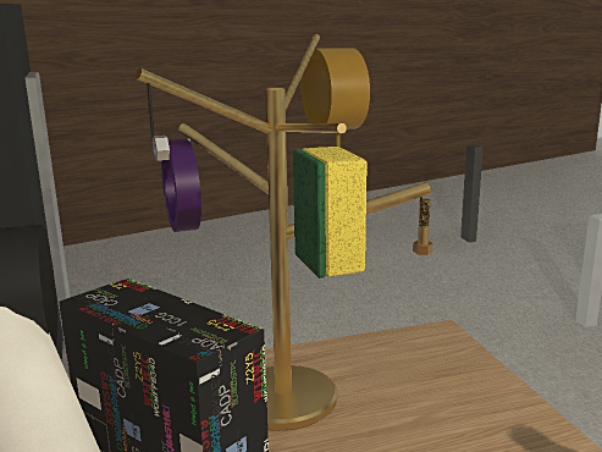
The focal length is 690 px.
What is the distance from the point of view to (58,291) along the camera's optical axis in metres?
2.292

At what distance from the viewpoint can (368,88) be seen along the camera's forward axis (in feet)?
2.597

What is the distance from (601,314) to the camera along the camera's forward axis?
2.423m

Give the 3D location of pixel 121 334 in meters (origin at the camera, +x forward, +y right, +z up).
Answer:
(0.480, -0.121, -0.073)

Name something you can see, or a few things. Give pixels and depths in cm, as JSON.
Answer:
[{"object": "sponge", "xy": [330, 210], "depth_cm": 49.8}, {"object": "box", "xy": [177, 406], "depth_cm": 45.6}]

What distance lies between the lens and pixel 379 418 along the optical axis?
73.9 centimetres

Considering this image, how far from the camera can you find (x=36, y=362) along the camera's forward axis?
1.011 ft

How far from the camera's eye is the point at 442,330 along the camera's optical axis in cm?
93.9

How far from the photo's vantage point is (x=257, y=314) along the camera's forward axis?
249.7 cm

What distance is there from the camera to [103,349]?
50.1 cm

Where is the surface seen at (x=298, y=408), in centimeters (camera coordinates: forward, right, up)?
(73.9, -0.2, -19.6)
